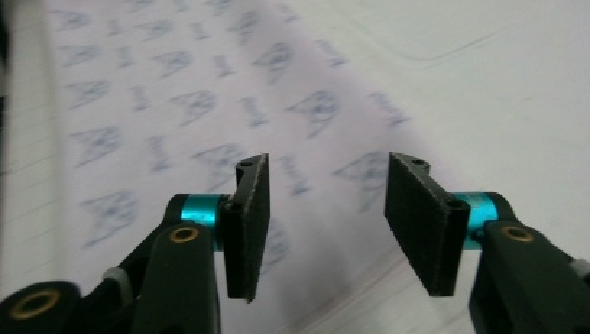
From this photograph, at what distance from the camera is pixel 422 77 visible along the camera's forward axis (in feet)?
0.694

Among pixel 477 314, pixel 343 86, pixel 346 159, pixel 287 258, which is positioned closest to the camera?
pixel 477 314

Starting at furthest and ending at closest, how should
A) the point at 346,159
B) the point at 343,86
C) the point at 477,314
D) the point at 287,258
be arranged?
the point at 343,86
the point at 346,159
the point at 287,258
the point at 477,314

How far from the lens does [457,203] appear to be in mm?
74

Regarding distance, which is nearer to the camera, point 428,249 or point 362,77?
point 428,249

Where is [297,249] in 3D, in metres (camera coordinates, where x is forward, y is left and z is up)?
(0.153, -0.001, -0.040)

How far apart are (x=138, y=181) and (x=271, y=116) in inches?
3.53

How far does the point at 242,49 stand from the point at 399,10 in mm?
133

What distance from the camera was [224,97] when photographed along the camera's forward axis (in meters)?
0.219

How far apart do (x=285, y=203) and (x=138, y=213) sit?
8.2cm

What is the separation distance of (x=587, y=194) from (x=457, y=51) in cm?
12.2

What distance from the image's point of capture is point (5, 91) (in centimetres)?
25.1

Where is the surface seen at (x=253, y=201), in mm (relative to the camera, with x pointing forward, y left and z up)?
(81, 11, -9)

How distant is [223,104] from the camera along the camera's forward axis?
215 mm

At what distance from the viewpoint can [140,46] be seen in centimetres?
26.8

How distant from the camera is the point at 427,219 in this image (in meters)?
0.080

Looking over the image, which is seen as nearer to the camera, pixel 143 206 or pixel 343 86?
pixel 143 206

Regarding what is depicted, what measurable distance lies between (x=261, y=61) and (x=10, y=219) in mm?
184

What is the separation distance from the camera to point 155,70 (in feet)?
0.807

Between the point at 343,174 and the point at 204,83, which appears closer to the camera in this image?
the point at 343,174

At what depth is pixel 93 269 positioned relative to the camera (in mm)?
157

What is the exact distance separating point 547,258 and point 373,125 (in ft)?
0.455

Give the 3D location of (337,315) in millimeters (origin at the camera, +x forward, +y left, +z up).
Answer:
(135, -18, -64)
